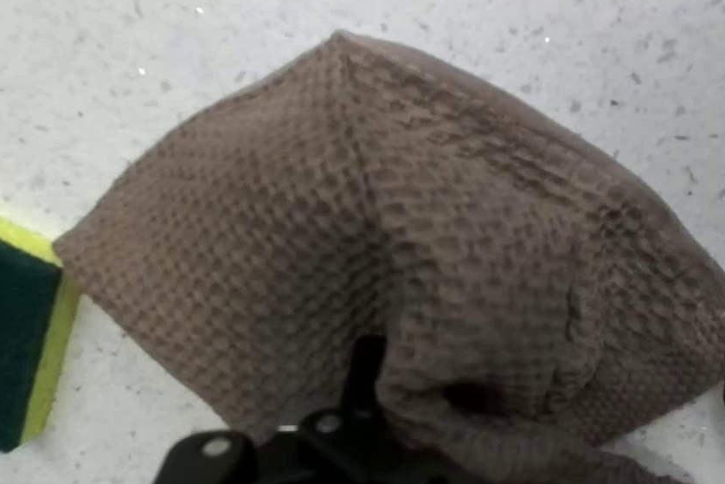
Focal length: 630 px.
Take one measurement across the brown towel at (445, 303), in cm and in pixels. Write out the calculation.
Actual size ~ 15.4 cm
Edge pixels: (162, 140), (648, 421)
Apparent size = sqrt((648 - 162)**2 + (421 - 140)**2) = 561 px
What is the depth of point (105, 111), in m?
0.181
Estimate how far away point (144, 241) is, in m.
0.164
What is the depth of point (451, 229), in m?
0.134
